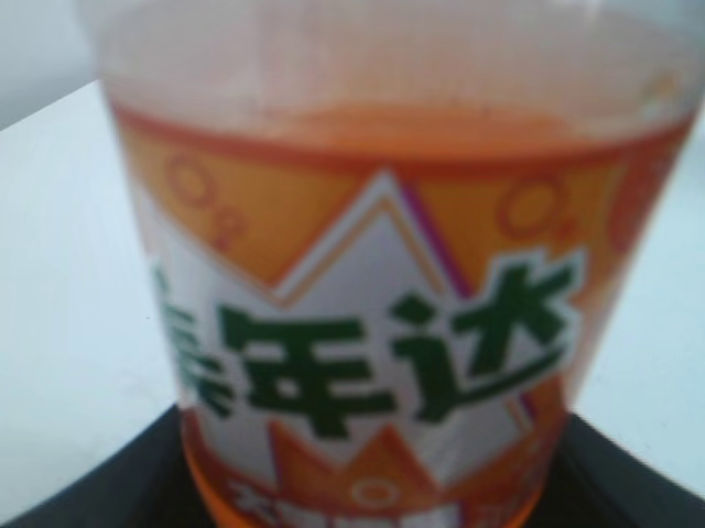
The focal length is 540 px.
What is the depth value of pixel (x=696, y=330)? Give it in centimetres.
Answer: Somewhere near 24.4 centimetres.
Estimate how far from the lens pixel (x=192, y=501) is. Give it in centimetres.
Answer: It's 8.8 centimetres away.
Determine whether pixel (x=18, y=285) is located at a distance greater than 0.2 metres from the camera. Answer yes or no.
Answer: yes
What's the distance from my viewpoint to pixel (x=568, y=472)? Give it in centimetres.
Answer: The camera is 8.1 centimetres from pixel (x=568, y=472).
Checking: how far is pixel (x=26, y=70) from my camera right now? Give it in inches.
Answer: Roughly 16.8 inches.
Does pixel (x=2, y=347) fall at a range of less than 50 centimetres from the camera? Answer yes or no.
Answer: yes
